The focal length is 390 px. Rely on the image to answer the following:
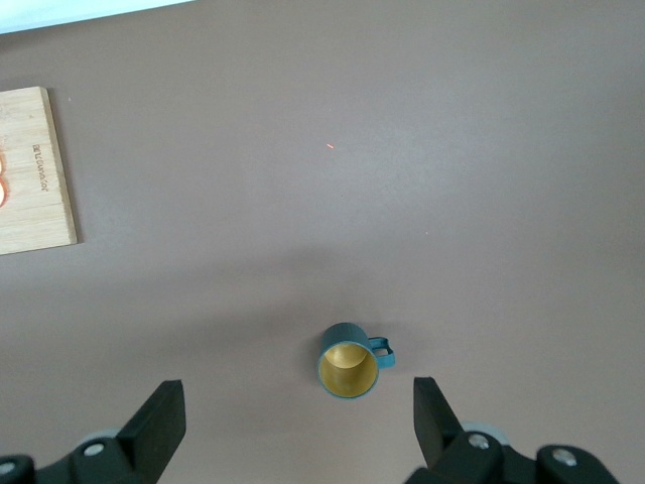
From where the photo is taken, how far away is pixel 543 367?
602 mm

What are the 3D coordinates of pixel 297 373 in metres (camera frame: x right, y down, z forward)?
(-0.043, 0.206, 0.617)

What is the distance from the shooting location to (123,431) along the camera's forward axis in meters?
0.12

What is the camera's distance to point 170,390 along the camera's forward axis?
0.488ft

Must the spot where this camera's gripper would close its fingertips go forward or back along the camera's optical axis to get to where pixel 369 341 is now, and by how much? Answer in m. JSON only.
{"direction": "forward", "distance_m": 0.402}

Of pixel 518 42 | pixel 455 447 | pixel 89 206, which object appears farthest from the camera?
pixel 89 206

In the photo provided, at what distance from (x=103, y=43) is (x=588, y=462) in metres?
0.71

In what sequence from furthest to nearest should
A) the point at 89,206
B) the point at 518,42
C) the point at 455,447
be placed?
the point at 89,206 → the point at 518,42 → the point at 455,447

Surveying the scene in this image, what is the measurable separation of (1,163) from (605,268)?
917 millimetres

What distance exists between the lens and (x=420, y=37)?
1.830 ft

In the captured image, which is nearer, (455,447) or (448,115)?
(455,447)

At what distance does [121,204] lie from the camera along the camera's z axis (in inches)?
23.49

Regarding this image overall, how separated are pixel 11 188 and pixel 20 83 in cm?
15.9

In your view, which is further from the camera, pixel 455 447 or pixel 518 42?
pixel 518 42

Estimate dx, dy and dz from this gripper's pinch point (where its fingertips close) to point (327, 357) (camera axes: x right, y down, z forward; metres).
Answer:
(0.014, 0.118, 0.444)

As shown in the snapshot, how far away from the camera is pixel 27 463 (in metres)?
0.10

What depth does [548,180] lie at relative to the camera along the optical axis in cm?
57.3

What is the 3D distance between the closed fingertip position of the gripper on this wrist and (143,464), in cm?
6.4

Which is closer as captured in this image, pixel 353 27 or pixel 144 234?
pixel 353 27

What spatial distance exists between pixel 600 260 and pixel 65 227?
0.81 meters

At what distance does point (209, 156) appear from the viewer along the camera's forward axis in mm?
585

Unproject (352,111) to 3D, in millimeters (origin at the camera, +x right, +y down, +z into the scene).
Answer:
(40, -194, 572)

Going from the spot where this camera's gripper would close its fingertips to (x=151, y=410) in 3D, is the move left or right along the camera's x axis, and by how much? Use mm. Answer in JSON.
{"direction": "left", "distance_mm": 45}

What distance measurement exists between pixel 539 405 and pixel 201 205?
613 millimetres

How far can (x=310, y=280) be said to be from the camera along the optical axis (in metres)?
0.60

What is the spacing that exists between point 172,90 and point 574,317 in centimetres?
69.8

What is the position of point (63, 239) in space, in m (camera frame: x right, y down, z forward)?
(-0.399, -0.006, 0.591)
